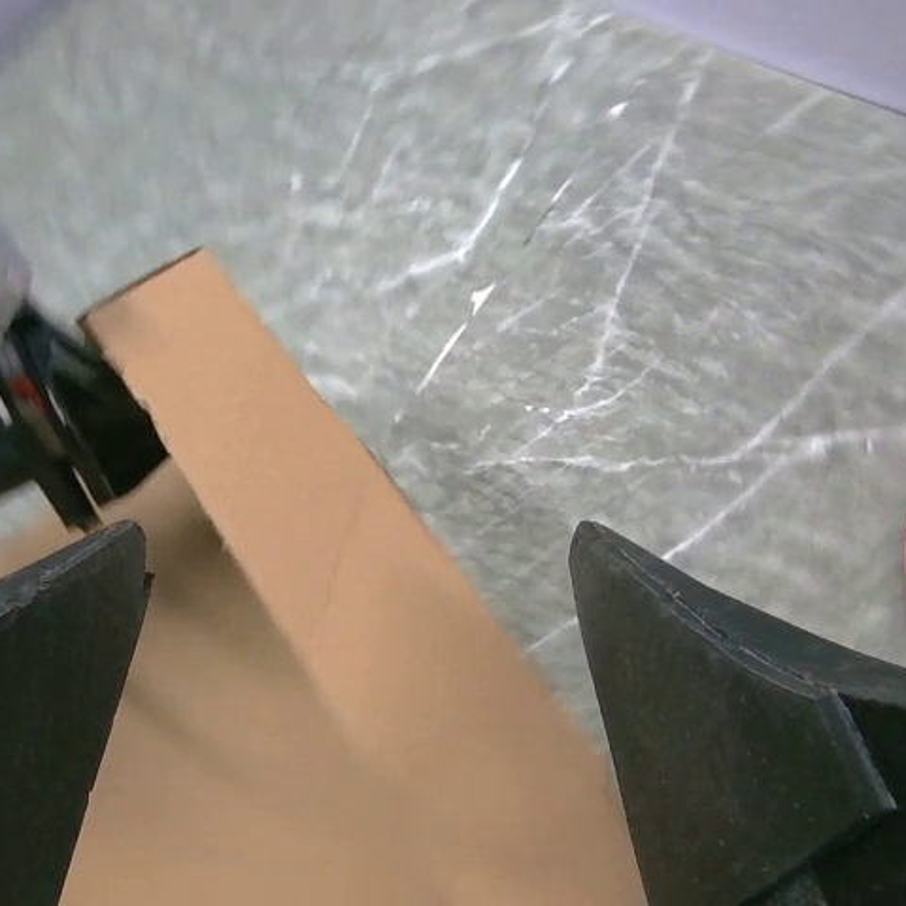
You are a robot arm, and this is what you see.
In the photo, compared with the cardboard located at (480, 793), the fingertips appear higher.
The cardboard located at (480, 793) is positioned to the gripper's right.
